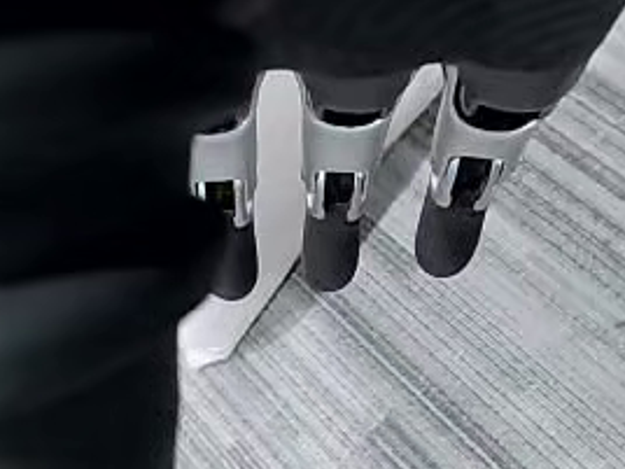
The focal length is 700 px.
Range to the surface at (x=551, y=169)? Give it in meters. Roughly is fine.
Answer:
It's roughly 0.62 m from the lens.
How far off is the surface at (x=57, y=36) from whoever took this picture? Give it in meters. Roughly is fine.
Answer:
Maybe 0.05 m.
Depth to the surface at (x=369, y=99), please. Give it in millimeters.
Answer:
Maybe 133 mm.
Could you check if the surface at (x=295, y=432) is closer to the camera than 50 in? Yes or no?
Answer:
Yes.
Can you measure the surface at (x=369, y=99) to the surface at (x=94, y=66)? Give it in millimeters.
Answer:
They're about 87 mm apart.
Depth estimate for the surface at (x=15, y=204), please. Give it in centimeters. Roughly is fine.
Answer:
Roughly 5 cm from the viewpoint.
